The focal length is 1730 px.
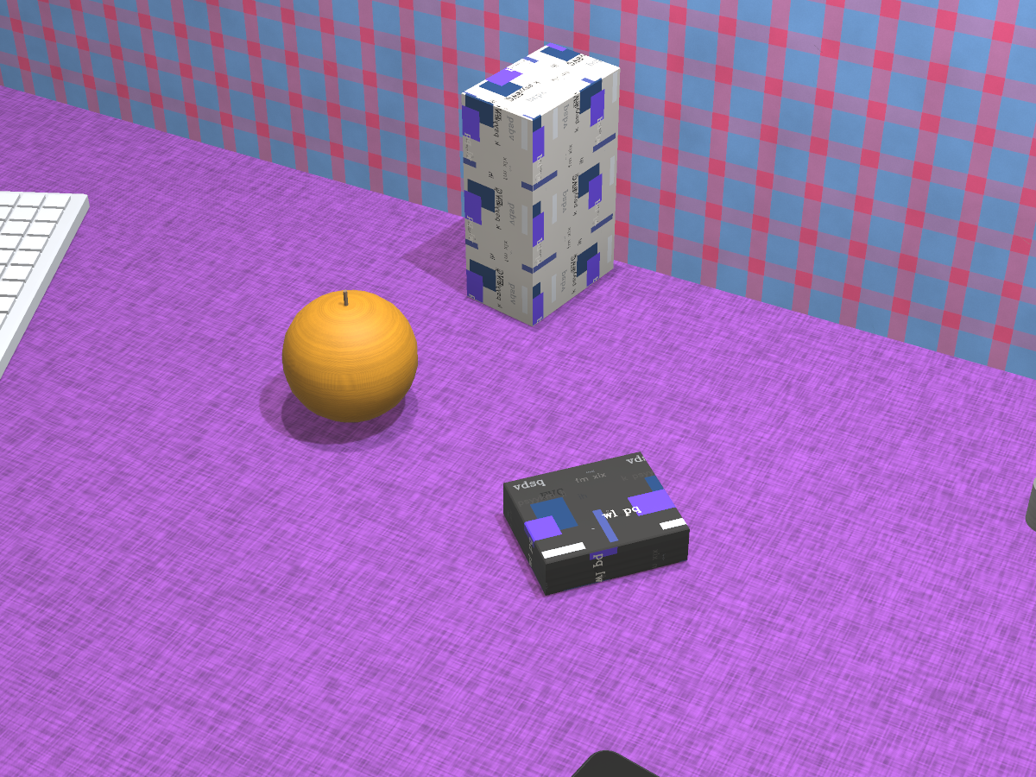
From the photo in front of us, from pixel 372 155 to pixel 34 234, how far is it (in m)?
0.372

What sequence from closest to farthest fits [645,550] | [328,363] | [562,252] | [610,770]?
[610,770] < [645,550] < [328,363] < [562,252]

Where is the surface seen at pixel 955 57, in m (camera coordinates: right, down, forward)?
(0.305, -0.231, 1.202)

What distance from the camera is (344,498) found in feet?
3.366

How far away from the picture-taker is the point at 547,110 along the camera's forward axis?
3.538ft

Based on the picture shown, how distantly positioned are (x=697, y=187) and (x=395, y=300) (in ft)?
0.999

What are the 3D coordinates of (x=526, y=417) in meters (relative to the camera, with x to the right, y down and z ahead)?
(0.005, 0.018, 1.087)

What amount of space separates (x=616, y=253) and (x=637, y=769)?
0.665m

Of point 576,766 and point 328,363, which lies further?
point 328,363

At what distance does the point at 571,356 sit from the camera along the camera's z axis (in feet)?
3.734

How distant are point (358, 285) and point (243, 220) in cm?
12.5

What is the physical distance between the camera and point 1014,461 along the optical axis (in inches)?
41.34

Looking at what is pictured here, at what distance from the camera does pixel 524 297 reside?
3.787 feet

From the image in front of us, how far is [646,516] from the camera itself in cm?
97.3

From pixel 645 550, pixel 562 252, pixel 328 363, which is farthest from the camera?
pixel 562 252

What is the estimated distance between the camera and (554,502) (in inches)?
38.71

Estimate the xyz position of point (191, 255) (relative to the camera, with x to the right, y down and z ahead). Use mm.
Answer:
(-234, -96, 1237)

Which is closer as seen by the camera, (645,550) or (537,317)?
(645,550)

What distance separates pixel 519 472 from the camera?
1.044 m

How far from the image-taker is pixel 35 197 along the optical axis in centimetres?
126.9

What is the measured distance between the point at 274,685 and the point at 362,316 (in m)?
0.244

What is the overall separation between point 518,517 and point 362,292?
18.7 centimetres

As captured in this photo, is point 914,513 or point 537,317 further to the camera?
point 537,317
